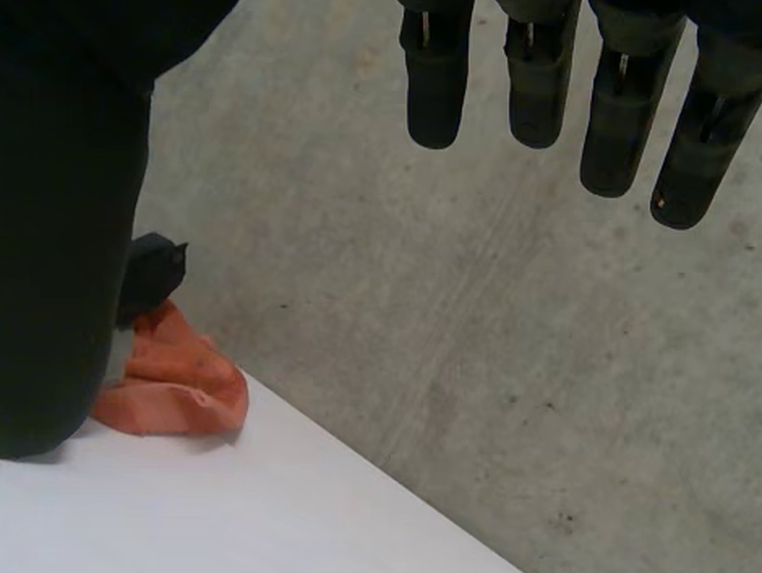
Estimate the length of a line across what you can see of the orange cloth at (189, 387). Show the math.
True size ≈ 12.9 cm
Edges: (128, 358), (245, 415)
Size in pixels = √((245 - 128)² + (415 - 358)²) = 130 px
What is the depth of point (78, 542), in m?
0.393
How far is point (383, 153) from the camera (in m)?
0.739
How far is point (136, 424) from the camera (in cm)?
52.8
